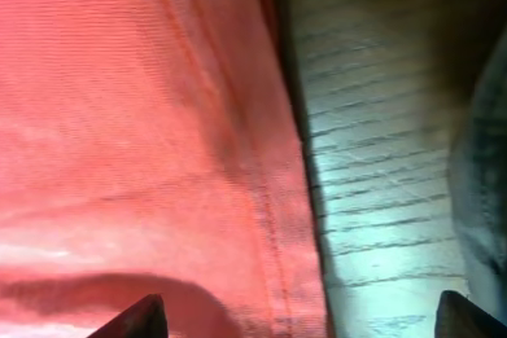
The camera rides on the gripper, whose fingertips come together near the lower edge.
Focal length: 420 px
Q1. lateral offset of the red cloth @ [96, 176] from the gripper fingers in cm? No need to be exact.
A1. left 6

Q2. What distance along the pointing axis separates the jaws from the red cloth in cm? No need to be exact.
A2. 5

